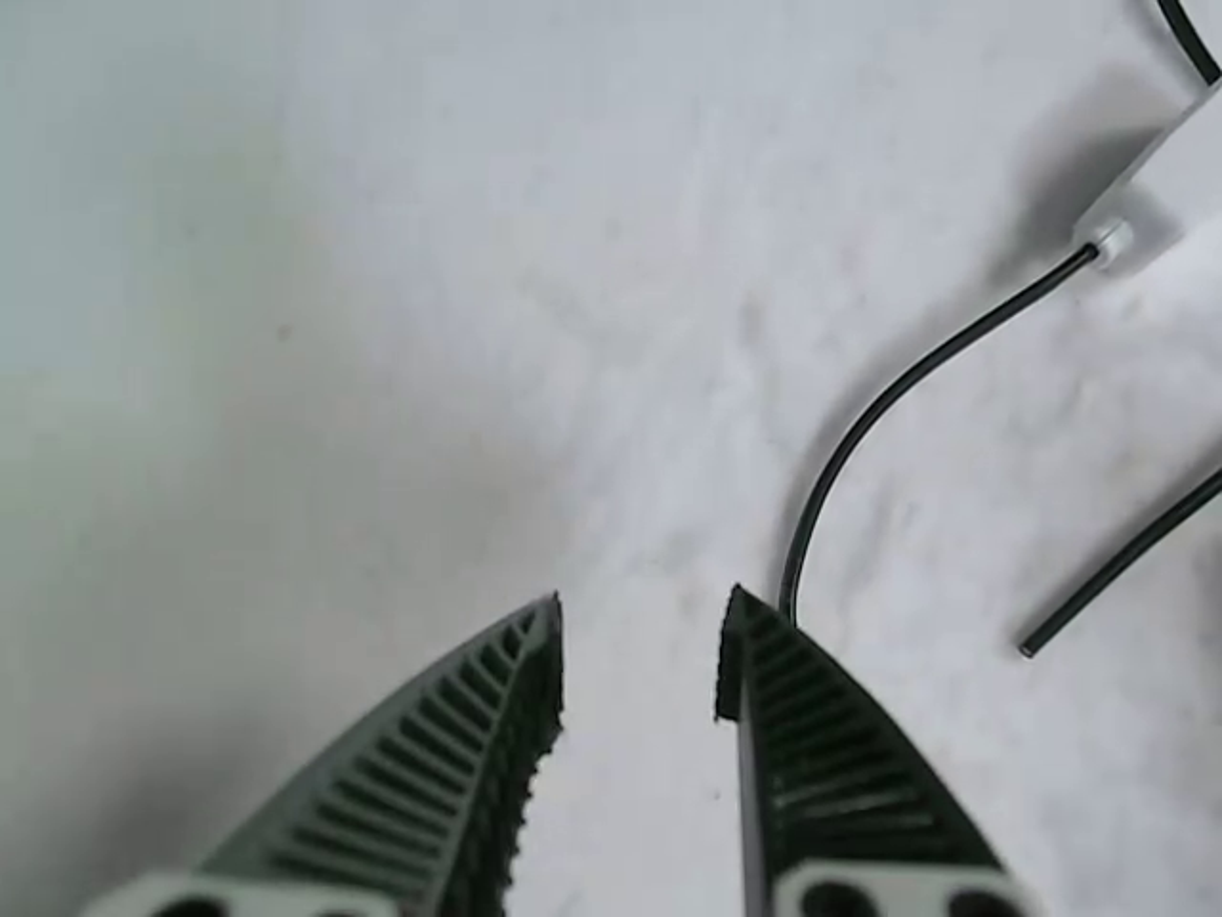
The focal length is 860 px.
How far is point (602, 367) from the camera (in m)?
0.20
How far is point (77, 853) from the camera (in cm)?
17.8
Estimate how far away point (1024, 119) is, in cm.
21.0
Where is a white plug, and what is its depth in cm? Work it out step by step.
Position in the image: (1169, 191)
Opposite edges: (1140, 157), (1202, 222)
Apparent size = √((1202 - 1140)² + (222 - 157)²) = 90 px
Physical size ≈ 1.8 cm
Depth = focal length · physical size / apparent size = 860 · 1.8 / 90 = 17.2 cm
